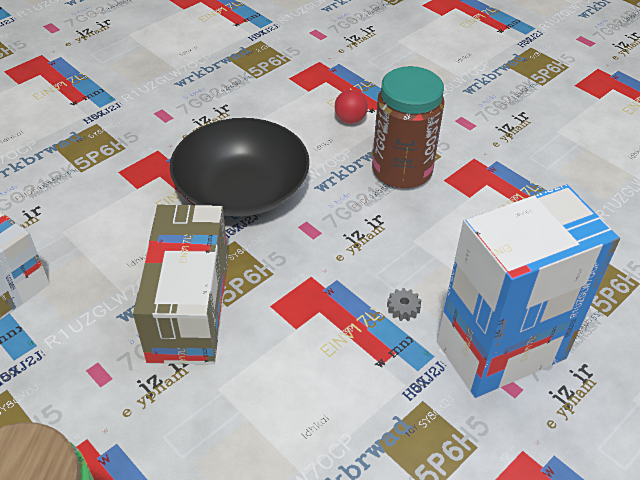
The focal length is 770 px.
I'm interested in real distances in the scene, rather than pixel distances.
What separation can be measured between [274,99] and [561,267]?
1.587 feet

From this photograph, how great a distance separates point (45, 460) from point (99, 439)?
18.1cm

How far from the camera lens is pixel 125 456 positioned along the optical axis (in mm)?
631

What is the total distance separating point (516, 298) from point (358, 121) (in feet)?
1.287

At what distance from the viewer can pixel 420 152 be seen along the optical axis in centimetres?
80.3

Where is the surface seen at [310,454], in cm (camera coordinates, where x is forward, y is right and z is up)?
(63.4, -0.8, -17.6)

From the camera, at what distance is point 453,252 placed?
2.575 ft

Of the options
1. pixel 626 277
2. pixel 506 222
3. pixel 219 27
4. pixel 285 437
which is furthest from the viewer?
pixel 219 27

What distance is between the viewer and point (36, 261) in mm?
720

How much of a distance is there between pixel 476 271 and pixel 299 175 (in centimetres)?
28.3

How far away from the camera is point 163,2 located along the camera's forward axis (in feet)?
3.587

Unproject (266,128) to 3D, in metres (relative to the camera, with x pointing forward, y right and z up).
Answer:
(0.863, -0.060, 0.124)

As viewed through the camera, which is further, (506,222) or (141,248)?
(141,248)

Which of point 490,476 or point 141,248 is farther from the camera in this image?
point 141,248

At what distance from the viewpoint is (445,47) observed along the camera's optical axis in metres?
1.028

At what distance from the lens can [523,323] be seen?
0.609 metres

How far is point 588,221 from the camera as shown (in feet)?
1.937

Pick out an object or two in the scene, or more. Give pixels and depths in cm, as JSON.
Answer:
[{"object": "box", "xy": [182, 285], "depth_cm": 65.6}, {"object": "ball", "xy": [351, 106], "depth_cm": 89.0}]
